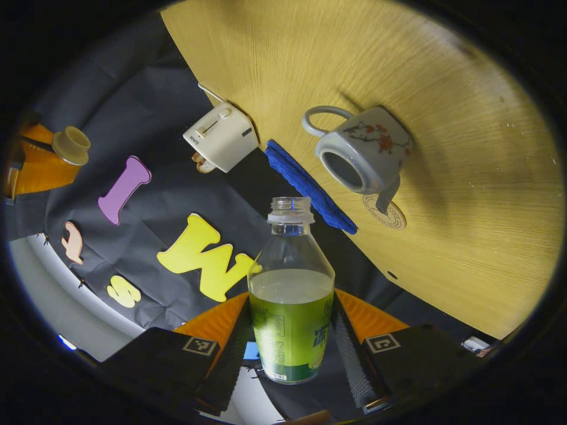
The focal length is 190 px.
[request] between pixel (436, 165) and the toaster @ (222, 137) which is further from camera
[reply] The toaster @ (222, 137).
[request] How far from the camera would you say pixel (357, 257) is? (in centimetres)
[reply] Around 72.8 centimetres.
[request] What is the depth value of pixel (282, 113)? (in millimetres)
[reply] Around 263 millimetres.
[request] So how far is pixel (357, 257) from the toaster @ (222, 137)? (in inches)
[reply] Around 27.5 inches.
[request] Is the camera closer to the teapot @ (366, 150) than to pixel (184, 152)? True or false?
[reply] True.
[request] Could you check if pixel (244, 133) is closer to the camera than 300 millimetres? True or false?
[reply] False.
